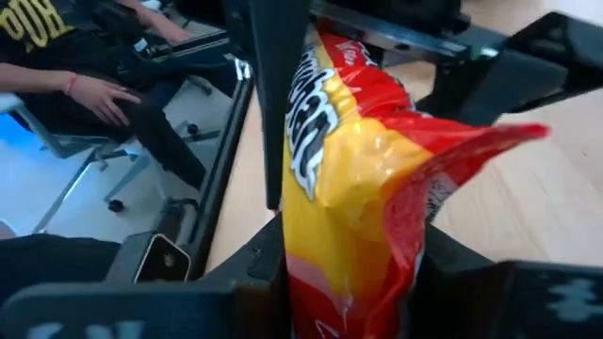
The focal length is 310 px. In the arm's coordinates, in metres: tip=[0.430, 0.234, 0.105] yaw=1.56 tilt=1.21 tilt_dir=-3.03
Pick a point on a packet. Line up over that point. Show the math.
Packet: at (358, 207)
Where the gripper would land: (329, 221)
Gap right in the picture ≈ 0.013 m
Gap up in the picture ≈ -0.032 m, after correcting for the viewing angle (in raw pixels, the point is above the landing spot)
Picture right, in the arm's axes = (cos(yaw), sin(yaw)) = (cos(1.56), sin(1.56)) = (0.011, 1.000)
Picture up, in the arm's axes = (-sin(yaw), cos(yaw)) = (-1.000, 0.011)
Move = gap right × picture right + gap up × picture up = 0.013 × (0.011, 1.000) + (-0.032) × (-1.000, 0.011) = (0.032, 0.013) m
Target = tip + move = (0.430, 0.234) + (0.032, 0.013) = (0.462, 0.247) m
Distance to move = √(0.032² + 0.013²) = 0.035 m
Lined up already (within 0.02 m)? 0.035 ≥ 0.02, so no
